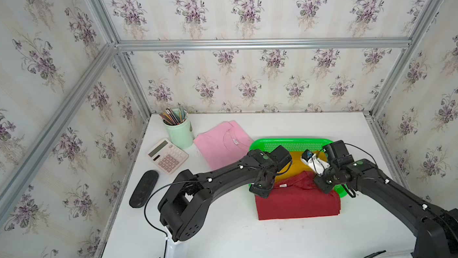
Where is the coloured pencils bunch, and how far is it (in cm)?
(169, 117), 102.5 cm
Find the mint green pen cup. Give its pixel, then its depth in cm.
(181, 135), 104.6 cm
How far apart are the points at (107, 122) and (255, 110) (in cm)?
67.4
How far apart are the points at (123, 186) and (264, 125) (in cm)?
69.1
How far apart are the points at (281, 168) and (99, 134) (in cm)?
69.8
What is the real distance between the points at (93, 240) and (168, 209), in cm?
55.4
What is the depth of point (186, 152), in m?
1.08
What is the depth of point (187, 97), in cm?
119.5
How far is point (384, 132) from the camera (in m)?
1.21
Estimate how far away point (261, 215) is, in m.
0.85
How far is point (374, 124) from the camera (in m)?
1.25
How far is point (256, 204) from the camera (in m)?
0.84
